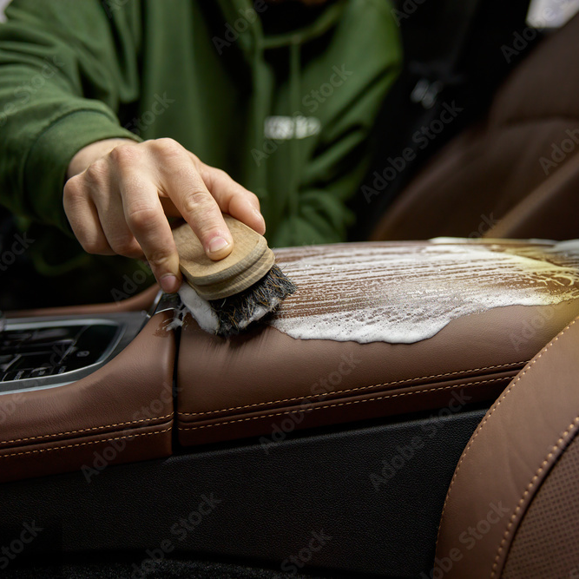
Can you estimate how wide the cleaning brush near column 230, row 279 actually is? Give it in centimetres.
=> 5.8 cm.
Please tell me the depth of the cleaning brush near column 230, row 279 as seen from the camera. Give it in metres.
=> 0.259 m.
